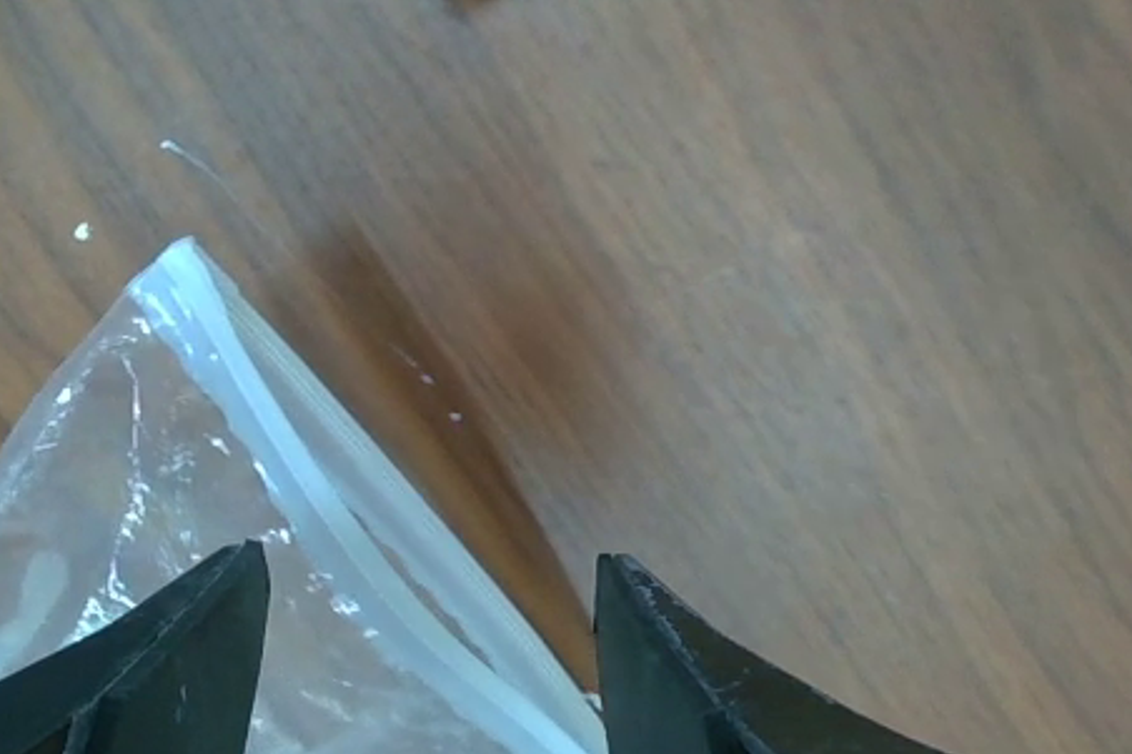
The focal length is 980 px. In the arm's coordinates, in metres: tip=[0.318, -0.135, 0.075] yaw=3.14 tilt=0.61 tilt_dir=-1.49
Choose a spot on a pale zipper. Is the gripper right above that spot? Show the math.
Pale zipper: at (334, 497)
Going straight down, the gripper lands at: (455, 470)
Offset right in the picture ≈ -0.017 m
Offset up in the picture ≈ 0.007 m, ignoring height (the point only appears below the landing spot because of the viewpoint)
Picture right, in the arm's axes = (cos(yaw), sin(yaw)) = (cos(3.14), sin(3.14)) = (-1.000, 0.002)
Picture up, in the arm's axes = (-sin(yaw), cos(yaw)) = (-0.002, -1.000)
Move = offset right × picture right + offset up × picture up = -0.017 × (-1.000, 0.002) + 0.007 × (-0.002, -1.000) = (0.017, -0.007) m
New position = tip + move = (0.318, -0.135) + (0.017, -0.007) = (0.335, -0.142) m
Distance to move = √(0.017² + (-0.007)²) = 0.018 m
Lined up (within 0.02 m)? 0.018 < 0.02, so yes
